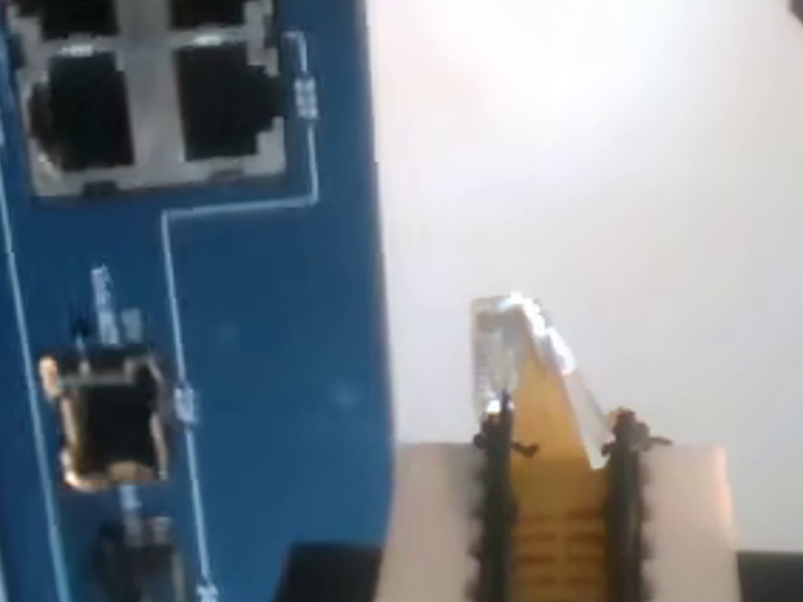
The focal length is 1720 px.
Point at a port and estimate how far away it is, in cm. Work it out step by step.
Location: (106, 393)
Edge pixels: (59, 426), (166, 409)
Span in pixels = √((166 - 59)² + (426 - 409)²) = 108 px
Real span ≈ 1.1 cm
Depth = focal length · real span / span in pixels = 1720 · 1.1 / 108 = 17.5 cm
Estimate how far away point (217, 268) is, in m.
0.188
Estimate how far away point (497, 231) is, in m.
2.291
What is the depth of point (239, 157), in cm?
18.3
